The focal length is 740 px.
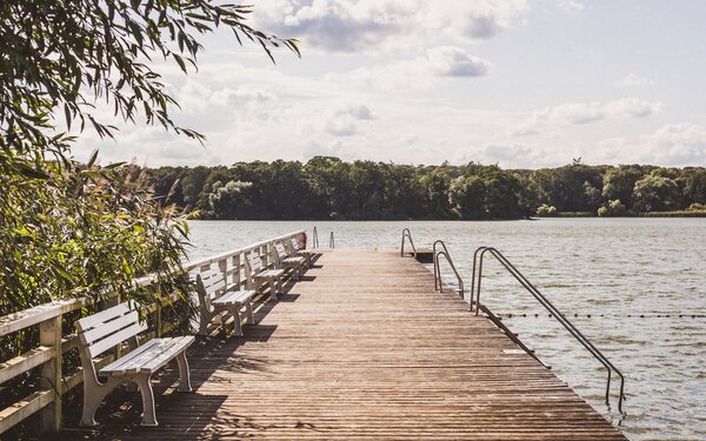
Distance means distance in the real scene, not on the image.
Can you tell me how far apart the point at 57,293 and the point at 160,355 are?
0.99 m

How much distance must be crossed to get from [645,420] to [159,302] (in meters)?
6.39

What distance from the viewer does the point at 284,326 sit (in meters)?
9.41

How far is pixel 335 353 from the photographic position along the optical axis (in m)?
7.68

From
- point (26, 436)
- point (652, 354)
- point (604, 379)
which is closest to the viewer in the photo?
point (26, 436)

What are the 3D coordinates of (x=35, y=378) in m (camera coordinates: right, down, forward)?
(-2.28, 1.14, 5.30)

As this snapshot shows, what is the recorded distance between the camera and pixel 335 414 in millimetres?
5363

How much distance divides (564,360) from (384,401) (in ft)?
26.9

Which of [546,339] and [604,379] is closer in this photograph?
[604,379]

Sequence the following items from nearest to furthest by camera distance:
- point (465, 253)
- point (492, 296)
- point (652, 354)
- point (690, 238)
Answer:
point (652, 354)
point (492, 296)
point (465, 253)
point (690, 238)

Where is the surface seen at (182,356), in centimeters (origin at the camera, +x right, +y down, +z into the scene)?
(-138, 111, 596)

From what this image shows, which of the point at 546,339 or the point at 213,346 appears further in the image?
the point at 546,339

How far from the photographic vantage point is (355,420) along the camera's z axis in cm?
521

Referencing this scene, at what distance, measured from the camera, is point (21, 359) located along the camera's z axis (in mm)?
4324

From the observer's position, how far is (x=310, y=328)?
926 cm

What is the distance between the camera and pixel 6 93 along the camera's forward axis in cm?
411

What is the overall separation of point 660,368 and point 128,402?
9956 millimetres

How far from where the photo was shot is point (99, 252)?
5691mm

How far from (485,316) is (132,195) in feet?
17.5

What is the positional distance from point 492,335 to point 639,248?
45875mm

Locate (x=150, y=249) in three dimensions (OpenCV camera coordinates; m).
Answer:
(-1.82, 0.26, 6.61)

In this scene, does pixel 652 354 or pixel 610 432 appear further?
pixel 652 354

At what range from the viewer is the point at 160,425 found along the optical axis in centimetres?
510
